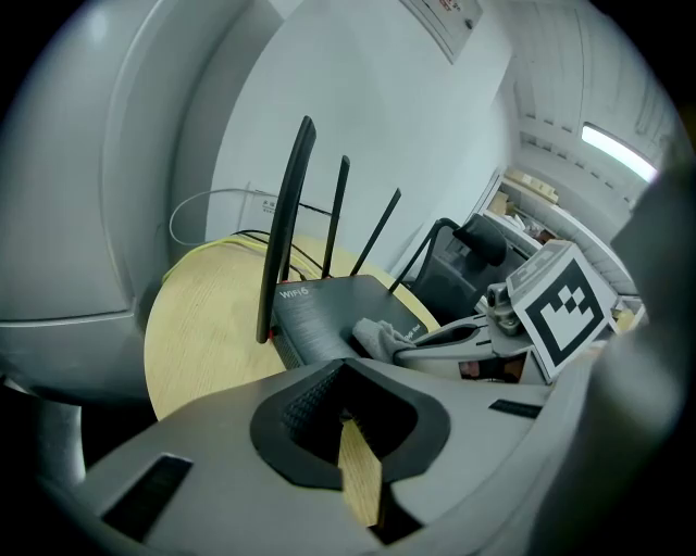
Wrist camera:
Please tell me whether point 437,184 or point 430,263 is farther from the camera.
point 430,263
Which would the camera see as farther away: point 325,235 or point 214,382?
point 325,235
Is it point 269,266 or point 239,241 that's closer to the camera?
point 269,266
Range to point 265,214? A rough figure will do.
approx. 43cm
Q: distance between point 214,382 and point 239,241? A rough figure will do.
approx. 25cm
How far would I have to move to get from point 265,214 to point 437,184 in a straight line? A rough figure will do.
approx. 79cm
